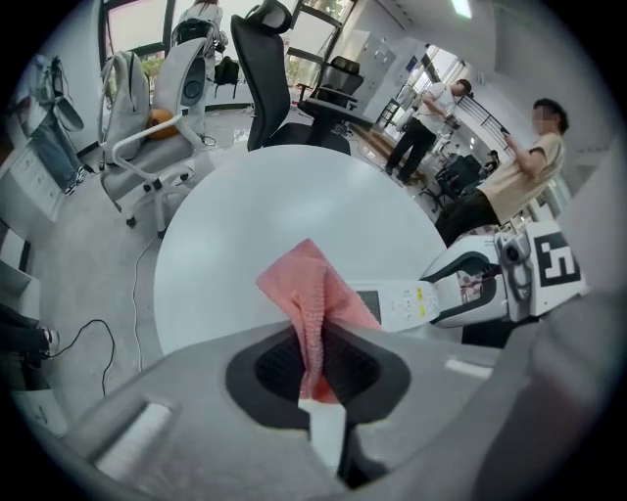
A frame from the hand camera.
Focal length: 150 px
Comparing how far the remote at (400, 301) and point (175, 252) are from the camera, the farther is the remote at (400, 301).
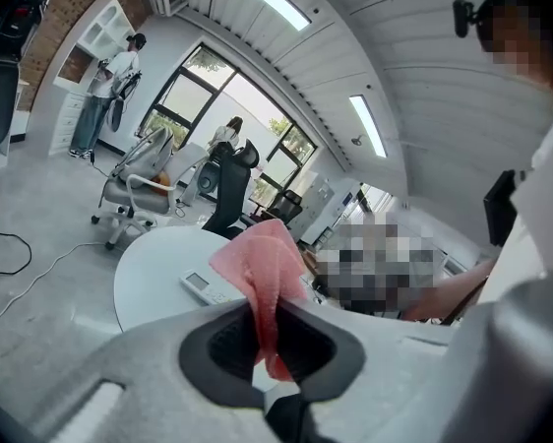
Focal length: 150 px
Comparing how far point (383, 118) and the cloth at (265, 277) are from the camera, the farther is point (383, 118).
